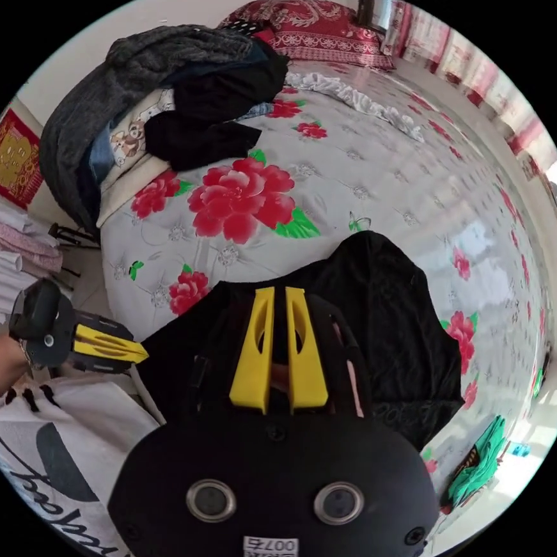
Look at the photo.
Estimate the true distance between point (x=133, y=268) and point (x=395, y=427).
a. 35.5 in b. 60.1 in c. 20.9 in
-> c.
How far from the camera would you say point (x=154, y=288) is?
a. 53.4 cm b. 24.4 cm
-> b.
